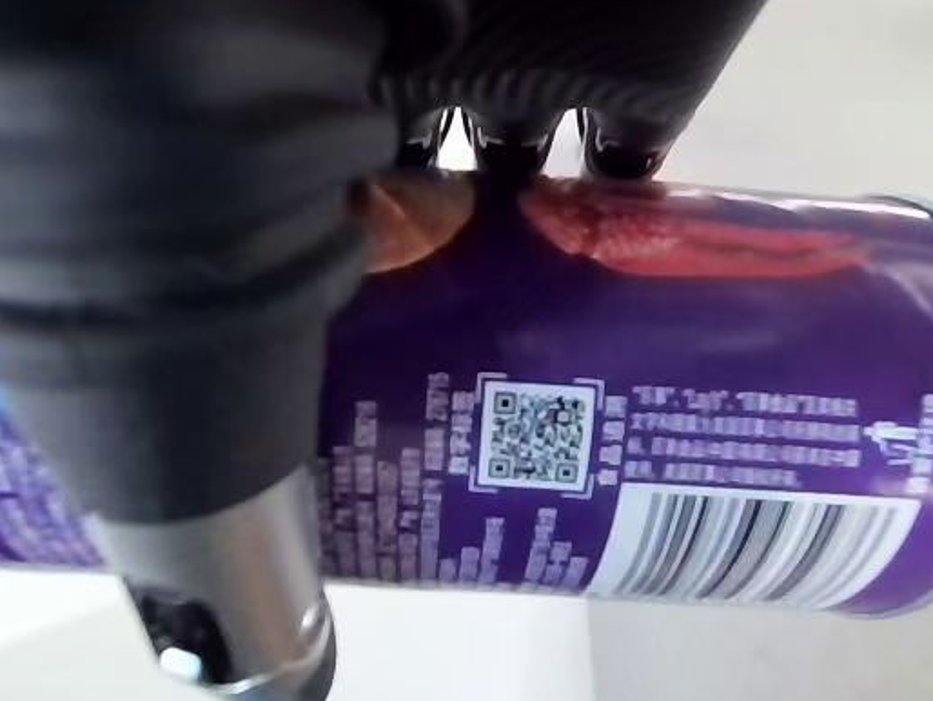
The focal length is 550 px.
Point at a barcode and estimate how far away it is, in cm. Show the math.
Pixel: (685, 542)
Endpoints: (608, 538), (894, 555)
Size in the image = √((894 − 608)² + (555 − 538)²) = 287 px
Actual size ≈ 4.6 cm
Distance = focal length × actual size ÷ size in the image = 550 × 4.6 ÷ 287 = 8.8 cm
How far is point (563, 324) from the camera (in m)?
0.082
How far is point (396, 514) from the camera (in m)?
0.085
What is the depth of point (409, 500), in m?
0.084
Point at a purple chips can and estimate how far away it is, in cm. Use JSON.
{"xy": [654, 391], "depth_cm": 8.1}
